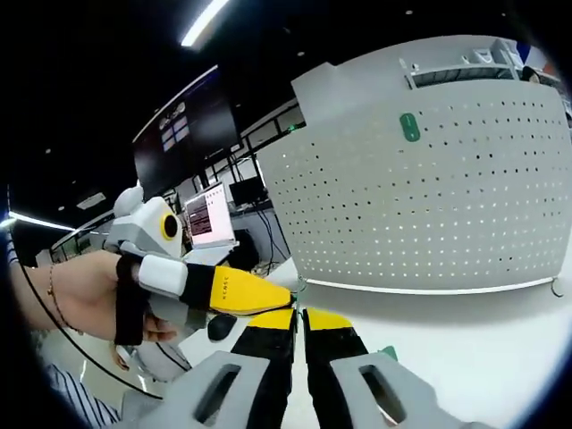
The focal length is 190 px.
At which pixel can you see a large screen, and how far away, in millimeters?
(179, 124), 536 millimeters

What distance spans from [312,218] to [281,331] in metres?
0.344

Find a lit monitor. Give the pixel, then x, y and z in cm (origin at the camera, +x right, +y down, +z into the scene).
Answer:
(207,214), at (-37.5, -2.0, 72.9)

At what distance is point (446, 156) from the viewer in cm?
20.6

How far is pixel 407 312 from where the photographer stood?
0.285m

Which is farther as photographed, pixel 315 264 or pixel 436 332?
pixel 315 264

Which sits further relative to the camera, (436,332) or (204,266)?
(436,332)

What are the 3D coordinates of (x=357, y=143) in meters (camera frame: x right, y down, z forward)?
(0.100, -0.129, 0.290)

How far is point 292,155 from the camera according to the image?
0.381 metres

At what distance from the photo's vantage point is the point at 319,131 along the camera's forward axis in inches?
12.68

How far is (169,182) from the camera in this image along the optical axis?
621mm

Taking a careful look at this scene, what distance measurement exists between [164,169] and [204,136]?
0.817 feet

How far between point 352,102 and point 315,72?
781mm

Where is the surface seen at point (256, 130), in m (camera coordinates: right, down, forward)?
(-0.961, -2.127, 4.050)

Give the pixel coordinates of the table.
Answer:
[500,340]

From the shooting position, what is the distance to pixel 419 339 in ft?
0.709

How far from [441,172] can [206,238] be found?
32.51 inches

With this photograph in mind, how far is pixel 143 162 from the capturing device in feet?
2.049

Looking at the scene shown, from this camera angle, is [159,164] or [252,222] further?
[252,222]

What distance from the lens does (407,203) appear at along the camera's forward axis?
276 millimetres
